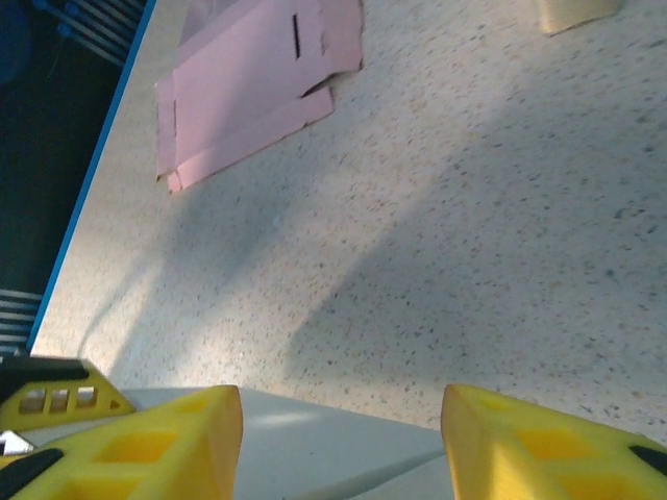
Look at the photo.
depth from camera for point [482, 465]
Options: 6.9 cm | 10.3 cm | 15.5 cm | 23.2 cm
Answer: 6.9 cm
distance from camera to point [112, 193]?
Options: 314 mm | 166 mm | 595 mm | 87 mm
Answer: 595 mm
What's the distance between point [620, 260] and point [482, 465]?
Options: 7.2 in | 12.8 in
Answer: 7.2 in
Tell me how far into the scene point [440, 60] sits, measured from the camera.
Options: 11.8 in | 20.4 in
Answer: 11.8 in
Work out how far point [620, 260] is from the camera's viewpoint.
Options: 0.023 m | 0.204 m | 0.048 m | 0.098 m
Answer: 0.204 m
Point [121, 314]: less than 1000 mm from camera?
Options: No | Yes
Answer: Yes
